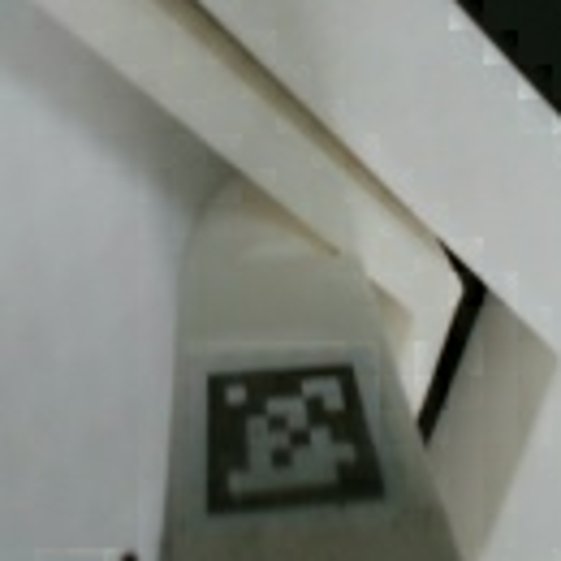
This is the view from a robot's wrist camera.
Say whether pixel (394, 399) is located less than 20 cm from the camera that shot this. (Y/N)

Y

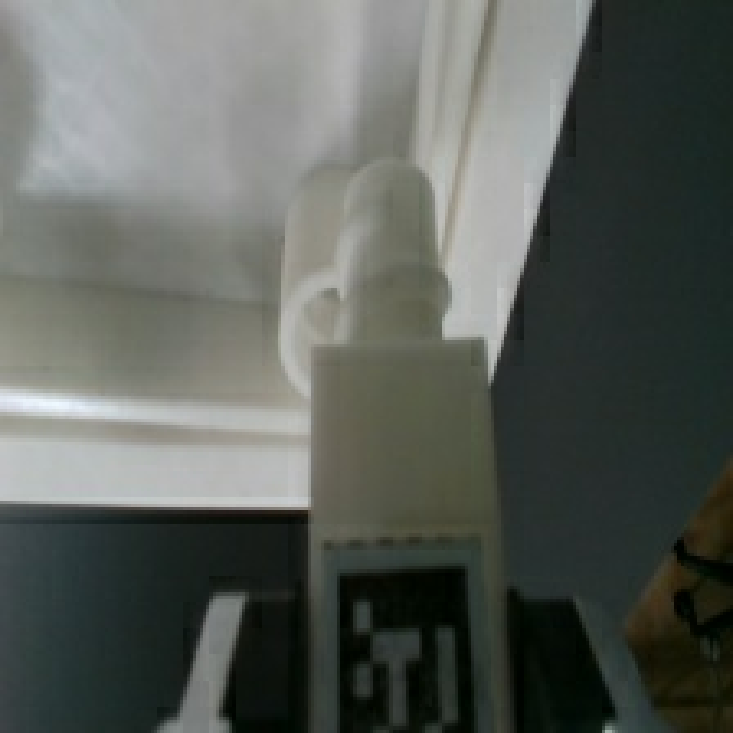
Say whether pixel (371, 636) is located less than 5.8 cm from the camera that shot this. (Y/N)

N

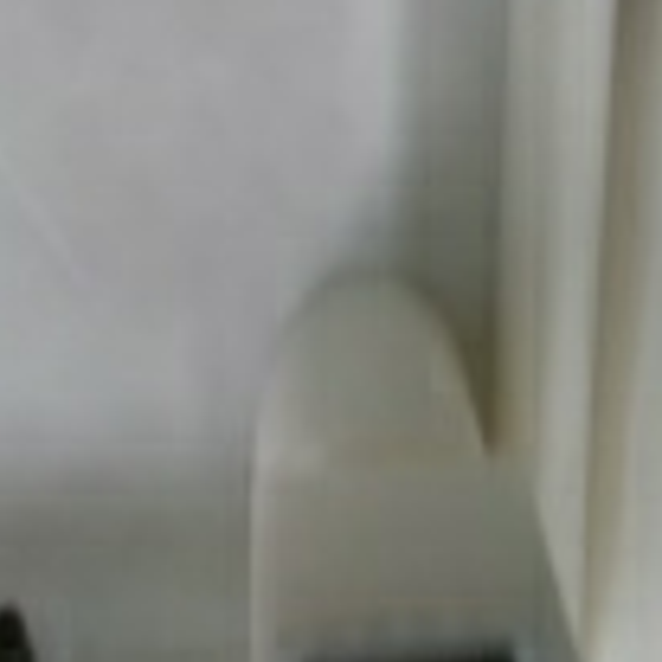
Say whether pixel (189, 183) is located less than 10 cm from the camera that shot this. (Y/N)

N

